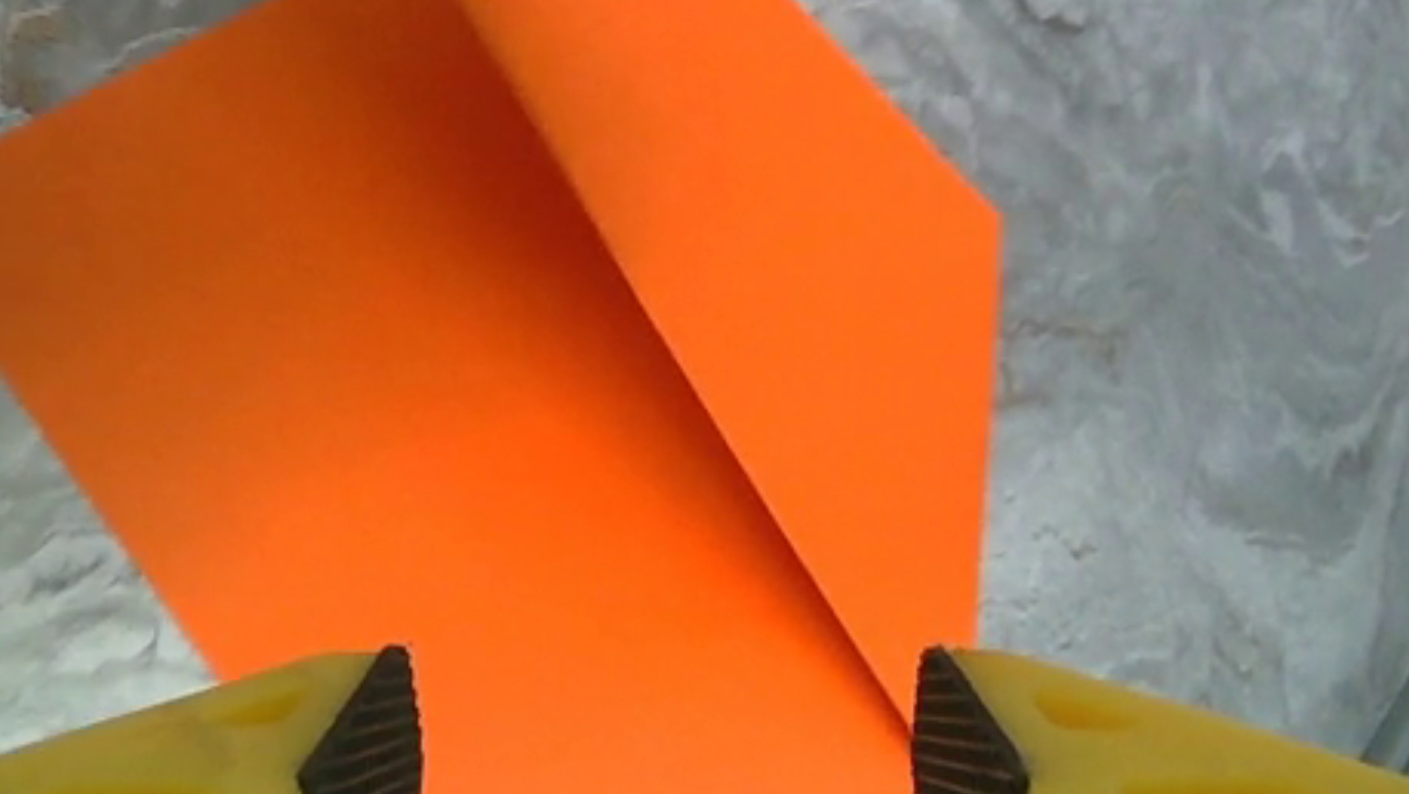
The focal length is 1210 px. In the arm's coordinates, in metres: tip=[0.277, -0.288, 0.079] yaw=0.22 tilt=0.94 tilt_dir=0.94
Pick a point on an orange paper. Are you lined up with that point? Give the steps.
Orange paper: at (392, 417)
Where the gripper would land if it went straight down: (266, 617)
Gap right in the image ≈ 0.012 m
Gap up in the image ≈ 0.023 m
Image right, in the arm's axes = (cos(yaw), sin(yaw)) = (cos(0.22), sin(0.22)) = (0.976, 0.218)
Image up, in the arm's axes = (-sin(yaw), cos(yaw)) = (-0.218, 0.976)
Move = gap right × image right + gap up × image up = 0.012 × (0.976, 0.218) + 0.023 × (-0.218, 0.976) = (0.007, 0.025) m
New position = tip + move = (0.277, -0.288) + (0.007, 0.025) = (0.284, -0.263) m
Distance to move = √(0.007² + 0.025²) = 0.026 m
Lined up (within 0.02 m)? 0.026 ≥ 0.02, so no
